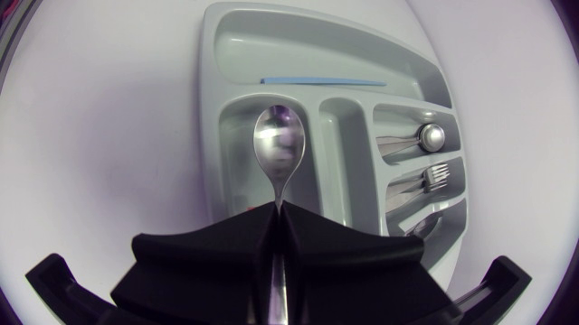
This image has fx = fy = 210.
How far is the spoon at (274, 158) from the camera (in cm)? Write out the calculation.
Real span ≈ 2.4 cm
Endpoints: (257, 158), (301, 158)
Apparent span = 301 - 257 = 44 px
Distance = focal length × real span / apparent span = 210 × 2.4 / 44 = 11.5 cm
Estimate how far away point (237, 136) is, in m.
0.145
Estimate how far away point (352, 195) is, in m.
0.162
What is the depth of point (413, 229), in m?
0.214
